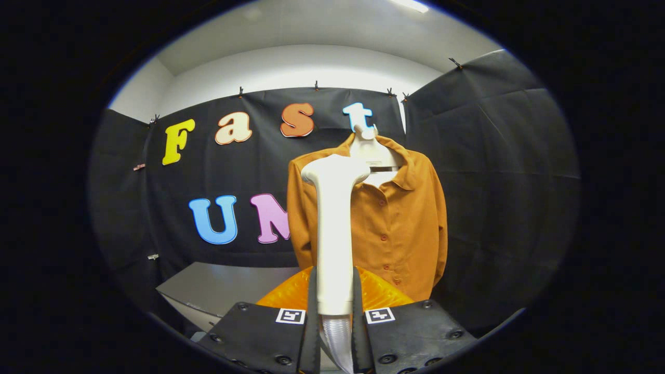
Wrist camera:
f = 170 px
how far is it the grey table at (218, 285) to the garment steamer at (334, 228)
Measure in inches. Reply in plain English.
Straight-line distance, the grey table at (218, 285) to the garment steamer at (334, 228): 20.6 inches.

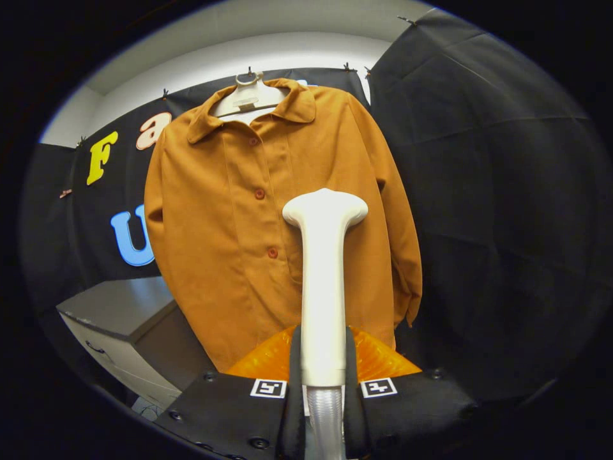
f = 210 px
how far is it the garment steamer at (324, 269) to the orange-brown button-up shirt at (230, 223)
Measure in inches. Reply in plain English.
Straight-line distance, the garment steamer at (324, 269) to the orange-brown button-up shirt at (230, 223): 7.8 inches.

